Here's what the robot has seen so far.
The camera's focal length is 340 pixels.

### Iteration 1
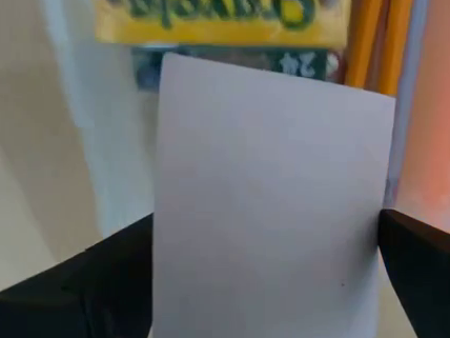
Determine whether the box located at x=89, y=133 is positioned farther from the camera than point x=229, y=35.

Yes.

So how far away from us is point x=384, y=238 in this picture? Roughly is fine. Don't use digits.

Ten centimetres.

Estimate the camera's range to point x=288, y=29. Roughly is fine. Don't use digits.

Nine centimetres.

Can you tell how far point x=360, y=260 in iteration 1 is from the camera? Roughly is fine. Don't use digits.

Ten centimetres.


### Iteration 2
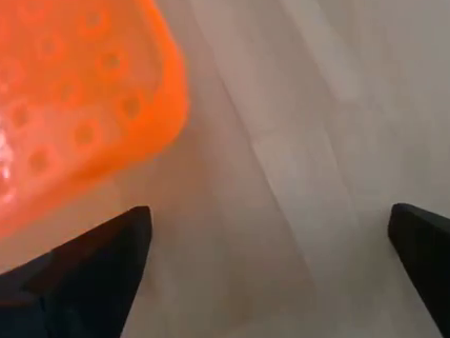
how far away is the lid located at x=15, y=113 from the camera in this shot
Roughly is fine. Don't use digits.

Thirteen centimetres.

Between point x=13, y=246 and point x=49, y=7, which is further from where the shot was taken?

Point x=49, y=7.

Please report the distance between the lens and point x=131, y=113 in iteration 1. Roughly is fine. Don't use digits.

Fourteen centimetres.

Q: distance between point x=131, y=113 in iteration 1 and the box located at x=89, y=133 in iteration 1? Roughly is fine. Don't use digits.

Two centimetres.

